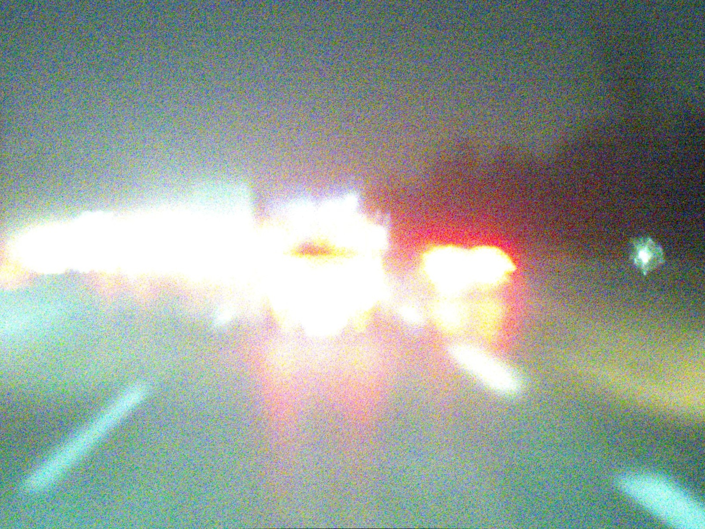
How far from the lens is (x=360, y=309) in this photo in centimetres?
2154

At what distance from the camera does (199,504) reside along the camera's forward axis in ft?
29.0

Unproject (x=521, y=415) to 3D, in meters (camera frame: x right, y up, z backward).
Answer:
(1.53, -1.36, -13.63)

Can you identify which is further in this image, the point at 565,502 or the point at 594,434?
the point at 594,434

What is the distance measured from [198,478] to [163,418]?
10.5 feet

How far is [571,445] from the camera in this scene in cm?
1155

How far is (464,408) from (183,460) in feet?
13.2

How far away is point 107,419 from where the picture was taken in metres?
13.1

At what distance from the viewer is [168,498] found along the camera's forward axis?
8945mm

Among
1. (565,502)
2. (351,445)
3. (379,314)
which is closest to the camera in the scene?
(565,502)

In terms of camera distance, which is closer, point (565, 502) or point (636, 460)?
point (565, 502)

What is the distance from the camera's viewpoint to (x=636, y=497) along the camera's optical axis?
30.8ft

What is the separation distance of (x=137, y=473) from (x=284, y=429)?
104 inches

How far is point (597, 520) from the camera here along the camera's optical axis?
8471mm

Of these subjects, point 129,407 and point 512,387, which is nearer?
point 129,407

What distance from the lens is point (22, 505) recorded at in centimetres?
884

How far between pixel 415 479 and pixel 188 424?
10.6ft

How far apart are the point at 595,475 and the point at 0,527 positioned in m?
4.02

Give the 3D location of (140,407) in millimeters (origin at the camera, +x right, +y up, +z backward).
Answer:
(-1938, -1296, -13809)

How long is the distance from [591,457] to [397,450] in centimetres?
144

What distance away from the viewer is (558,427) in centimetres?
1257

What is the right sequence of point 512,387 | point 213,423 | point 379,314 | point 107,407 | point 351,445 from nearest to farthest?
point 351,445 < point 213,423 < point 107,407 < point 512,387 < point 379,314

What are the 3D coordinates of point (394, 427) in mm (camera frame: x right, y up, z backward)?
(345, -1336, -12490)
